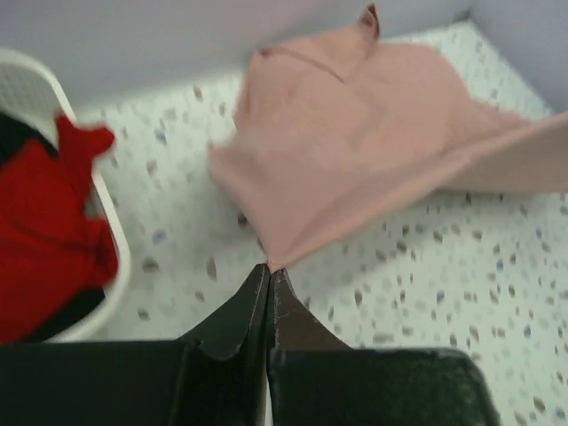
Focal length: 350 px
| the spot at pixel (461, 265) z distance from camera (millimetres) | 544 |
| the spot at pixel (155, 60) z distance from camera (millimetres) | 499 |
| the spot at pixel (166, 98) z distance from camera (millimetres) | 563 |
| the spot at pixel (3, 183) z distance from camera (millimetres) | 380 |
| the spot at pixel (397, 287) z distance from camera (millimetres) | 503 |
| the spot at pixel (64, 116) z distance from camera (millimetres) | 397 |
